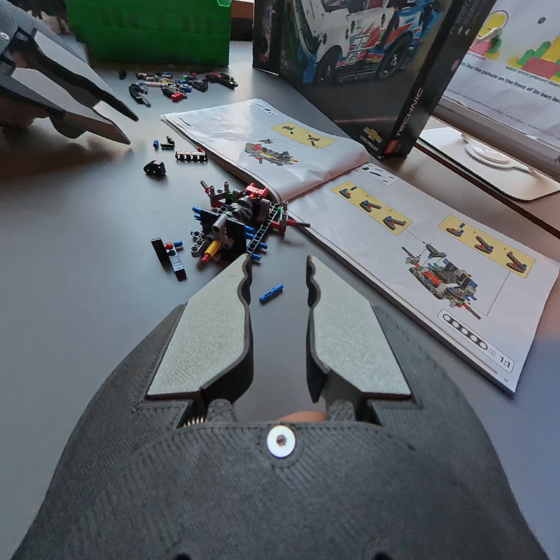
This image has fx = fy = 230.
[INFO] pixel (445,48) to pixel (486,55) straight line (centimeters): 10.5
[INFO] pixel (243,136) distance to camera (centimeters): 35.0
[INFO] pixel (300,66) / pixel (395,99) distance (centimeters): 26.9
[INFO] pixel (486,55) vs pixel (445,48) depth delta (centimeters): 4.5
[INFO] pixel (405,80) depth estimate (centimeters): 30.4
